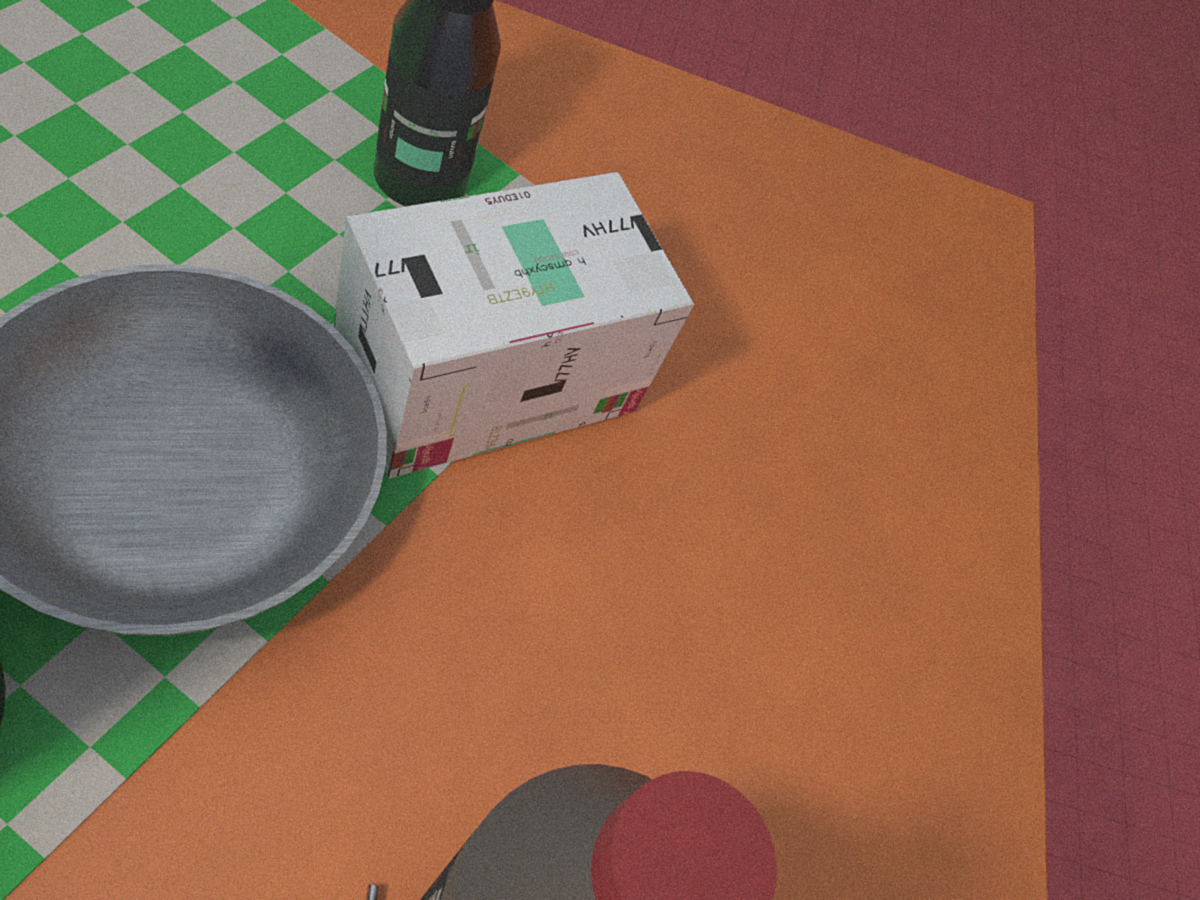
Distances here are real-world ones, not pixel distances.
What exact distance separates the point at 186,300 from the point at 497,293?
0.123m

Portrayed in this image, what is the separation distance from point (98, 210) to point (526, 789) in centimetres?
33.5

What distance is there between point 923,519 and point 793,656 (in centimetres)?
9.9

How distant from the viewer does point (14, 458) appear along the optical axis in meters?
0.386

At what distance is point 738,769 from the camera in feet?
1.356

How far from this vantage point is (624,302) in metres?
0.408

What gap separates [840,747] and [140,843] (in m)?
0.249

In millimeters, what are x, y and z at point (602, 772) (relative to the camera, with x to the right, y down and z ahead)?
(1, 71, 247)

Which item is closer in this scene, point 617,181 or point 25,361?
point 25,361

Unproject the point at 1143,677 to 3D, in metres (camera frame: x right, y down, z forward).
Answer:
(0.638, 0.267, 1.310)

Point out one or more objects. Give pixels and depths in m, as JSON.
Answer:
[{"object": "box", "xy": [506, 315], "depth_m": 0.390}]

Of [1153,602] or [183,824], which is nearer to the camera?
[183,824]

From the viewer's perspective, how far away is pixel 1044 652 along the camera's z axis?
50.80 inches

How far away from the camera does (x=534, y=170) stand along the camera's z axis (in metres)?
0.540

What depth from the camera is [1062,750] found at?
4.036 ft

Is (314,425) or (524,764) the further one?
(314,425)

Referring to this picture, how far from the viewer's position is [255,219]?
0.479 metres

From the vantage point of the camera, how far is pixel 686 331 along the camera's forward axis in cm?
51.4
